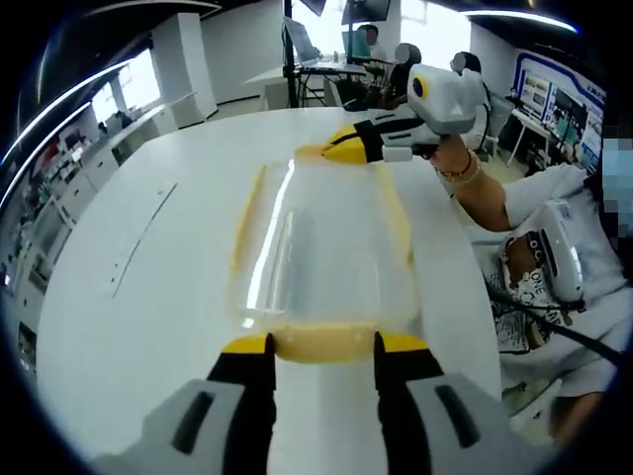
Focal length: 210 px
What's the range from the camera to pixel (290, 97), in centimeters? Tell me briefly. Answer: I'd say 82.9 cm.
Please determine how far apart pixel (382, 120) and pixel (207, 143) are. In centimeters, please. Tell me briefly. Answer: Just about 52.9 cm.
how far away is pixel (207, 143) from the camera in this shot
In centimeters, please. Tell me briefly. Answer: Roughly 51.1 cm from the viewpoint.
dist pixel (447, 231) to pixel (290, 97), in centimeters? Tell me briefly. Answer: Somewhere around 92.4 cm.
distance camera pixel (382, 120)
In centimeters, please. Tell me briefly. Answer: Looks like 21.2 cm.
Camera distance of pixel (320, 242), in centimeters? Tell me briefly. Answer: The depth is 22.6 cm.
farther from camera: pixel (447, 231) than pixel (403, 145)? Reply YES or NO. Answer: YES
